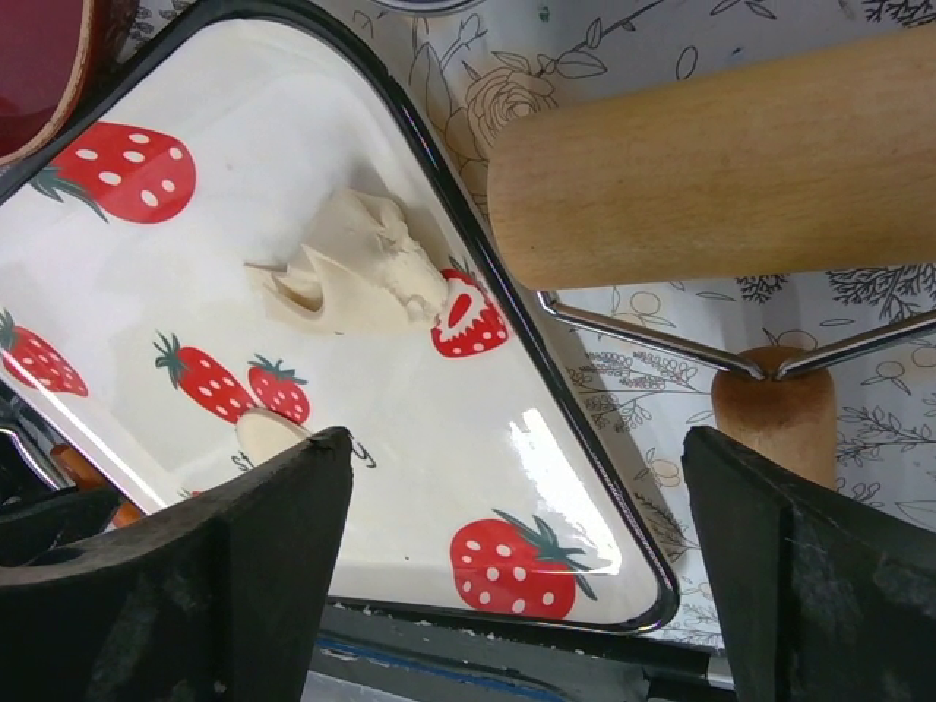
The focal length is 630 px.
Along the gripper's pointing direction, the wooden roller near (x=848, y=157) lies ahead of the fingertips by 0.7 centimeters.
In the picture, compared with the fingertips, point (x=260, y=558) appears lower.
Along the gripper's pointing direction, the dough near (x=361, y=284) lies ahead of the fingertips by 5.4 centimeters.
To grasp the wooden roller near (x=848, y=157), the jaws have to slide right.
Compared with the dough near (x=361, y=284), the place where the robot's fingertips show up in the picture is lower.
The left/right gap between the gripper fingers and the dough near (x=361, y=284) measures 4.6 centimeters left.
